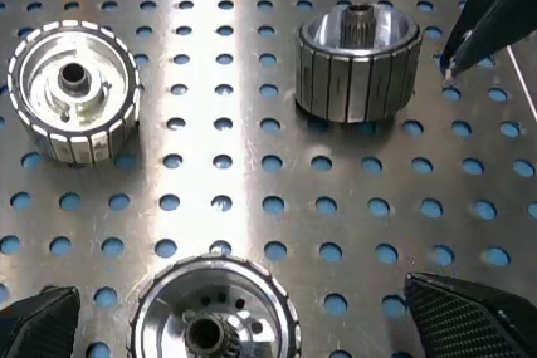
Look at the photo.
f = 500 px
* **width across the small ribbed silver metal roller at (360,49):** 3.4 cm.
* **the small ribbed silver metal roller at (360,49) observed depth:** 14.2 cm.
